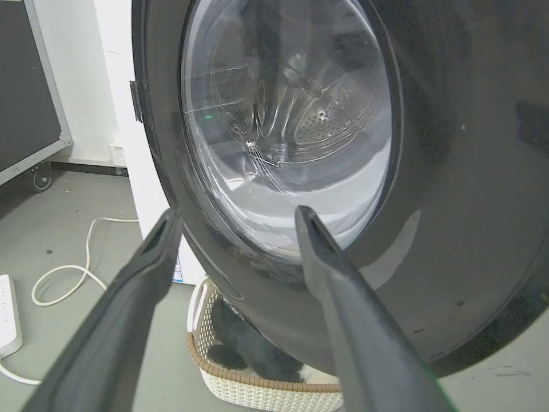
the spot at pixel <64, 156> depth value: 1123 millimetres
depth at the spot at pixel <7, 186>: 1040 millimetres
closest between the spot at pixel <103, 237> and the spot at pixel <101, 122>: The spot at pixel <103, 237>
distance camera to the spot at pixel <54, 83>: 947 millimetres
the spot at pixel <45, 116> camera distance: 937 millimetres
the spot at pixel <98, 255> distance to camera: 757 millimetres
Distance (the spot at pixel <98, 255>, the spot at pixel <103, 237>): 81 millimetres
